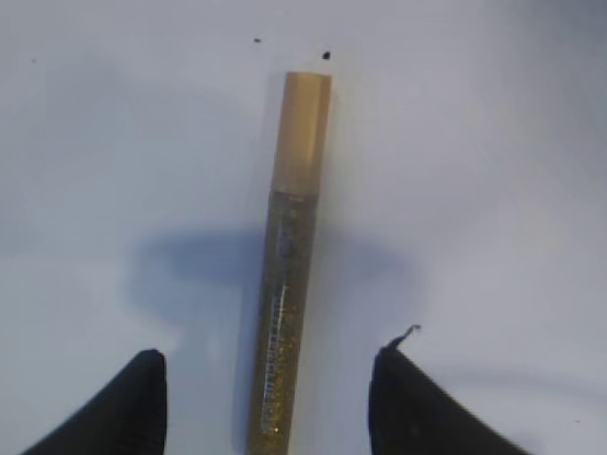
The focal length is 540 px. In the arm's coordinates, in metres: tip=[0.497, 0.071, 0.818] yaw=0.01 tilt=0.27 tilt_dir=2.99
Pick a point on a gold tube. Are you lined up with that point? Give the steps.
Gold tube: at (306, 95)
Where the gripper would land: (301, 309)
Gap right in the picture ≈ -0.001 m
Gap up in the picture ≈ 0.061 m
Picture right, in the arm's axes = (cos(yaw), sin(yaw)) = (cos(0.01), sin(0.01)) = (1.000, 0.010)
Picture up, in the arm's axes = (-sin(yaw), cos(yaw)) = (-0.010, 1.000)
Move = gap right × picture right + gap up × picture up = -0.001 × (1.000, 0.010) + 0.061 × (-0.010, 1.000) = (-0.002, 0.061) m
Goal = tip + move = (0.497, 0.071) + (-0.002, 0.061) = (0.495, 0.132) m
Length of the move = √((-0.002)² + 0.061²) = 0.061 m
Lined up (within 0.02 m)? 0.061 ≥ 0.02, so no
